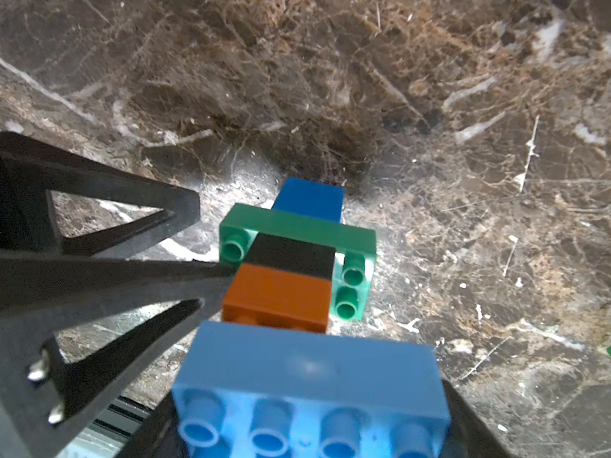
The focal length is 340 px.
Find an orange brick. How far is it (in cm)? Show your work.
Pixel: (272, 297)
Endpoints: (228, 291), (329, 305)
Size in pixels = √((329 - 228)² + (305 - 291)²) = 102 px
Real size ≈ 3.2 cm
Distance = focal length × real size / size in pixels = 340 × 3.2 / 102 = 10.7 cm
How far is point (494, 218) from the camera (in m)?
0.177
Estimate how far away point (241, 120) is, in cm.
17.6
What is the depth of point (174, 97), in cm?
17.6
